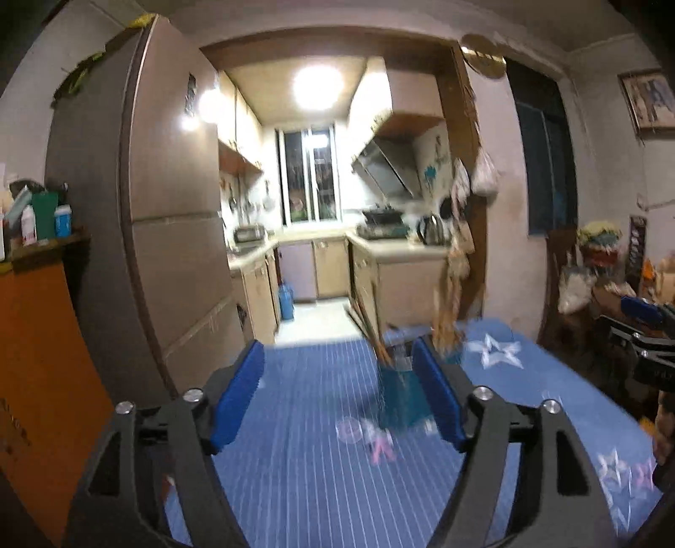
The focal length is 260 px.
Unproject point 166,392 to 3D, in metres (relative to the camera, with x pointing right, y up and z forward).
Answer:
(-0.510, -0.335, 0.584)

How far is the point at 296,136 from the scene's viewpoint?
306.7cm

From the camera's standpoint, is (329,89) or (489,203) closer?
(489,203)

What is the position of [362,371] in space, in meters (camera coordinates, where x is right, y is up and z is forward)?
(0.049, -0.201, 0.539)

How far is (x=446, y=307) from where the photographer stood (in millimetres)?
408

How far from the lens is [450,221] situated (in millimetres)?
1415

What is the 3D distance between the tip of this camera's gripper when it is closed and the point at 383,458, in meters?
0.30

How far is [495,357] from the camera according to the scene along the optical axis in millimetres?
505

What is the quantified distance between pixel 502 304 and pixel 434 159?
1127mm

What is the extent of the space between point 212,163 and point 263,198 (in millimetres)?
2349

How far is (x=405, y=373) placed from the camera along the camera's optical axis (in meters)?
0.33

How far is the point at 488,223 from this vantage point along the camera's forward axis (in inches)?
48.23

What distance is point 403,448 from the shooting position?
323mm

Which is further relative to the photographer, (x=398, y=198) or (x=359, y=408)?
(x=398, y=198)

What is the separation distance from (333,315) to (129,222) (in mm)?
2327

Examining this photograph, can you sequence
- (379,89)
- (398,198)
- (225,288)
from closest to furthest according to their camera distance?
1. (225,288)
2. (379,89)
3. (398,198)

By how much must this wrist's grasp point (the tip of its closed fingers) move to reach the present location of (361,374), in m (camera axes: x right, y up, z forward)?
(0.048, -0.169, 0.399)

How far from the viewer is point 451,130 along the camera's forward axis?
1.29 metres

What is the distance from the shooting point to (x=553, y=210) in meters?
1.37

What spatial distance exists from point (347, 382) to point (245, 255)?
1650mm

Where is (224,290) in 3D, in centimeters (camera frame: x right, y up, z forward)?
(-47.4, -4.5, 99.0)

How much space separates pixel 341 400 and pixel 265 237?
2.75 meters

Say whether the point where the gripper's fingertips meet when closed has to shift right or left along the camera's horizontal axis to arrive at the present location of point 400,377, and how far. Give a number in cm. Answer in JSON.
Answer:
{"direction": "right", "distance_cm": 8.5}

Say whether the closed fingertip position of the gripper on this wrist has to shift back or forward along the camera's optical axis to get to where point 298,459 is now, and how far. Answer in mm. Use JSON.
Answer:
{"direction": "forward", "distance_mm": 187}

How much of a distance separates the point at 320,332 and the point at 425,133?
6.345ft

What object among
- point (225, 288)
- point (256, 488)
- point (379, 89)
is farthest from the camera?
point (379, 89)

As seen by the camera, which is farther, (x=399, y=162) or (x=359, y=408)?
(x=399, y=162)
